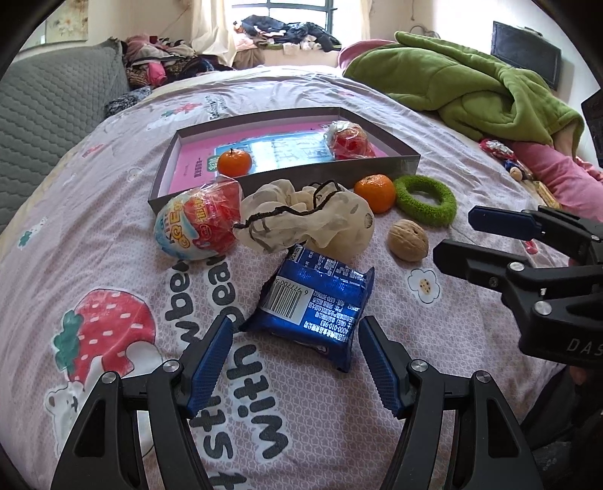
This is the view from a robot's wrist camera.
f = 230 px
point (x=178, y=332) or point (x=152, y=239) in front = point (x=178, y=332)
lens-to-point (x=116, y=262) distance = 17.0cm
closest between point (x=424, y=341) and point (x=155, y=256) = point (x=424, y=341)
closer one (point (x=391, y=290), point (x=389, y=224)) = point (x=391, y=290)
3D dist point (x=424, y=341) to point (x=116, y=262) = 26.2cm
